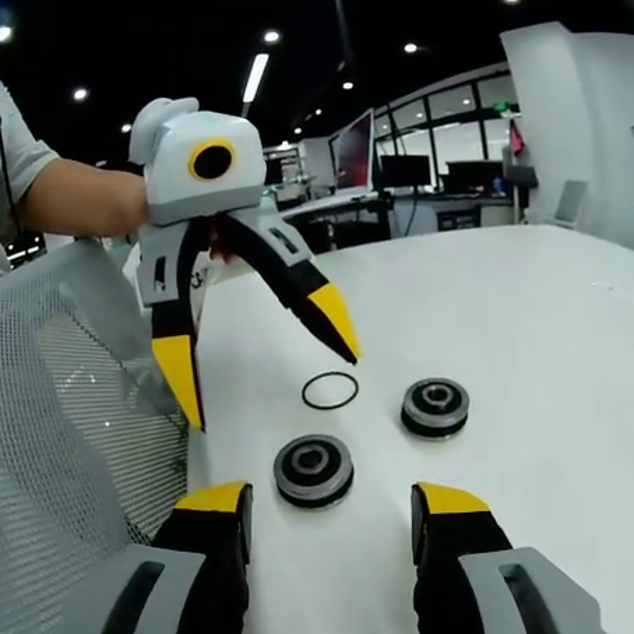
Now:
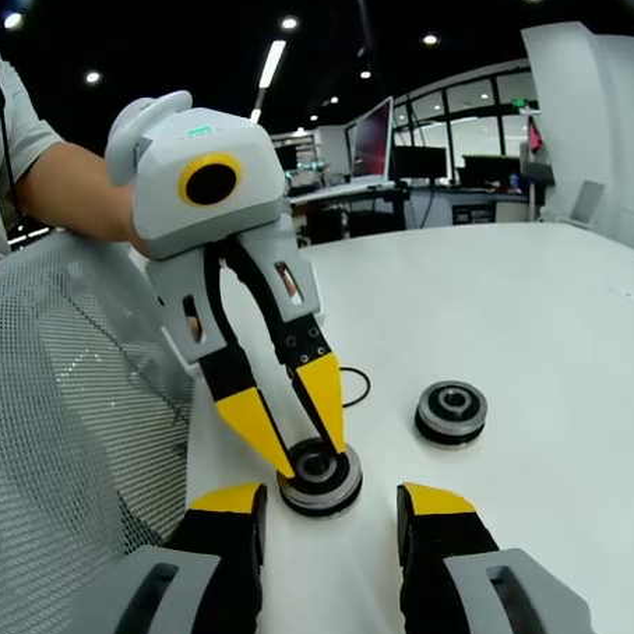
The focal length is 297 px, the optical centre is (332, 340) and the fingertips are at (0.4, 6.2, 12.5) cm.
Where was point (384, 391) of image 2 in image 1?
[371, 390]
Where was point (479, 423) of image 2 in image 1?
[462, 415]
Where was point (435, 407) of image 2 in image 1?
[419, 402]
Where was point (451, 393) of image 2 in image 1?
[434, 389]
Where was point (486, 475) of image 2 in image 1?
[474, 467]
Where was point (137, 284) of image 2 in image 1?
[134, 301]
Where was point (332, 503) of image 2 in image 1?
[325, 494]
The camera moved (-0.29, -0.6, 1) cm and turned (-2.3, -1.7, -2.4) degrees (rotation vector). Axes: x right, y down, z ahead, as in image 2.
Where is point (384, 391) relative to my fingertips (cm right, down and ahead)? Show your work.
Match in image 1: (371, 390)
Lens distortion: too large to triangulate
Depth ≈ 20.1 cm
Right of the camera ≈ 3.6 cm
Down from the camera ≈ 3.6 cm
Offset = (right, down, depth) - fingertips = (3.6, 3.6, 20.1) - (0.4, 6.2, 12.5) = (3.2, -2.6, 7.6) cm
Between the fingers? no
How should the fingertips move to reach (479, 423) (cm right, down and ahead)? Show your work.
Match in image 1: (462, 415)
Lens distortion: too large to triangulate
Depth ≈ 14.3 cm
Right of the camera ≈ 8.0 cm
Down from the camera ≈ 4.6 cm
Offset = (right, down, depth) - fingertips = (8.0, 4.6, 14.3) - (0.4, 6.2, 12.5) = (7.6, -1.6, 1.8) cm
Between the fingers? no
